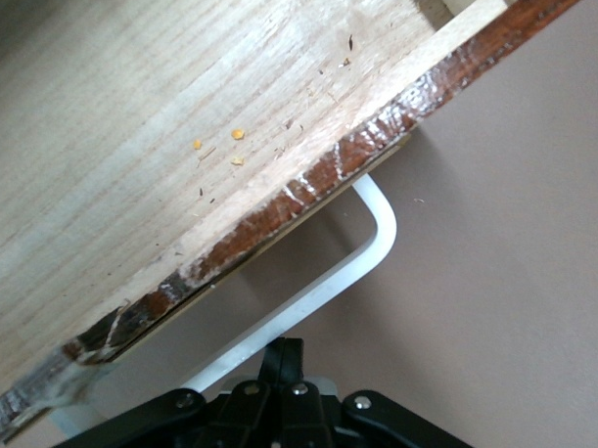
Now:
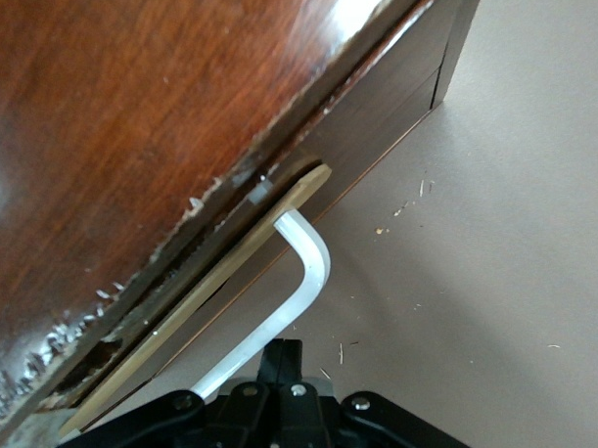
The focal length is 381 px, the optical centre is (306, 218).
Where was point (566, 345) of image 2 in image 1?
[427, 198]
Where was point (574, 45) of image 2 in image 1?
out of view
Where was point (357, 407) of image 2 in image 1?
on the gripper
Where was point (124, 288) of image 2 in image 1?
moved
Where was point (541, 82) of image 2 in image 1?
out of view
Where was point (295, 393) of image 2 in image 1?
on the gripper
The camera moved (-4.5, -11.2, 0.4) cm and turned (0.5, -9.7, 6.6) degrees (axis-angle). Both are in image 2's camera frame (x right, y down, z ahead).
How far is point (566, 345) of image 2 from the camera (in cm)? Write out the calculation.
In image 1: (427, 198)
Lens distortion: small
Without the rotation = (427, 198) rotated by (-0.5, 9.7, -6.6) degrees = (499, 181)
Shift in y = 181 - 345 = -164 px
Pixels from centre = 181 - 218 = -37 px
Depth = (focal length × move down - pixels from centre × move ahead) / shift = (381 × (-11.2) - (-37) × 0.4) / (-164) = (-4267.2 - (-14.8)) / (-164) = -4252.4 / (-164) = 25.9 cm
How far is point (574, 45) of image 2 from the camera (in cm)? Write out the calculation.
In image 1: out of view, so can't triangulate
Estimated depth ≈ 24.0 cm
